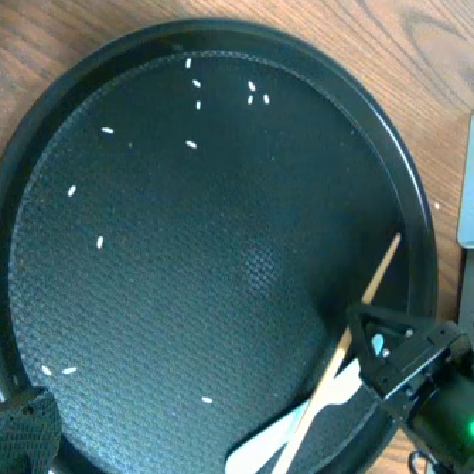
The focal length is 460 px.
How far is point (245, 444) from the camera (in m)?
0.32
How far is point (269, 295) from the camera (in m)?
0.35
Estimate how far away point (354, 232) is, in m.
0.40
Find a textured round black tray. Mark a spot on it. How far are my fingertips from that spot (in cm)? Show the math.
Where the fingertips would meet: at (272, 410), depth ≈ 9.5 cm
Textured round black tray: at (246, 218), depth ≈ 33.9 cm
Forward = object depth − fingertip depth = 33.9 − 9.5 = 24.4 cm
Right of the fingertips ≈ -2.1 cm
Down from the fingertips ≈ -5.5 cm
Total distance = √(forward² + right² + down²) = √(24.4² + (-2.1)² + (-5.5)²) = 25.1 cm
